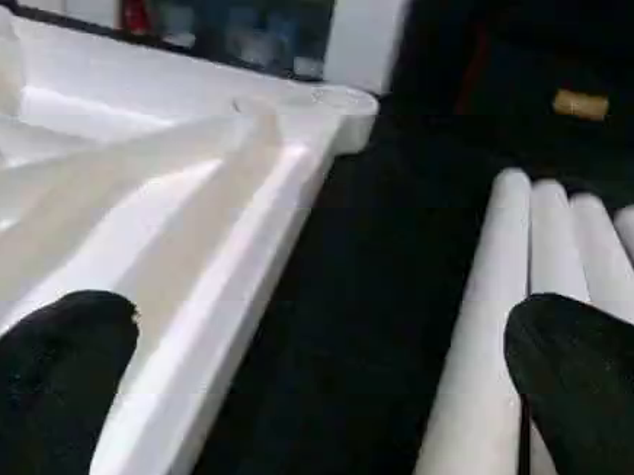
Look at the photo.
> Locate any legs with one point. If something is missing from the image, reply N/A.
(x=567, y=327)
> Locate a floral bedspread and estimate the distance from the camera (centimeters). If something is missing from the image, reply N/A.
N/A
